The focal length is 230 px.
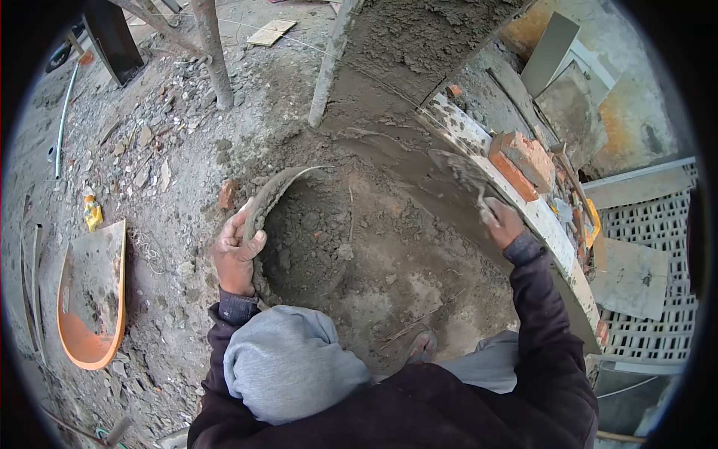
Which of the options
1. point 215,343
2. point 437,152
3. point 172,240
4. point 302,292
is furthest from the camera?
point 172,240

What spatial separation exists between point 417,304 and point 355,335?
0.207 meters

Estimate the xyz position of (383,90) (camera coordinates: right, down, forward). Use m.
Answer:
(0.053, -0.272, 0.348)

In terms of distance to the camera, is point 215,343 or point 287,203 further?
point 287,203

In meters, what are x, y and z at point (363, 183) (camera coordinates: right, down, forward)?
(0.029, -0.164, 0.636)

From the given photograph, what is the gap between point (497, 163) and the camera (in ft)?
1.277

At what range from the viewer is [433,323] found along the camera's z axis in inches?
25.76

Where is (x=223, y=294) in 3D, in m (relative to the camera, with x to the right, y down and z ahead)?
(-0.176, 0.072, 0.269)

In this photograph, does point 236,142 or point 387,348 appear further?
point 387,348

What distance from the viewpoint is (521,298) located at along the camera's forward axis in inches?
12.15

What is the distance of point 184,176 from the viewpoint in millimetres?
486

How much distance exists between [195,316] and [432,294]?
0.680 meters

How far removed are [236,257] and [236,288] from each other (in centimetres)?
4.0

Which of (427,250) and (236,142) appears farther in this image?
(427,250)

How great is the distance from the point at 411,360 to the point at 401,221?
402mm

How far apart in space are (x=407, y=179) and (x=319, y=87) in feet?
1.089

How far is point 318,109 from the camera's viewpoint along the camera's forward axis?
1.579 ft

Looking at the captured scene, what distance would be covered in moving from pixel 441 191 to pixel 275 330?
0.495m

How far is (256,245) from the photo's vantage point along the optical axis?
11.07 inches

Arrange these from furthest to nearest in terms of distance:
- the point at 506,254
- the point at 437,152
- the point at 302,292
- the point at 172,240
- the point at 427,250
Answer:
the point at 427,250 > the point at 172,240 > the point at 302,292 > the point at 437,152 > the point at 506,254

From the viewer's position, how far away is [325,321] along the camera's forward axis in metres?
0.287

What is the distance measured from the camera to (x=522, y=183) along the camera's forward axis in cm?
38.6

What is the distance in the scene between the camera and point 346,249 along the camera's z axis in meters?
0.471
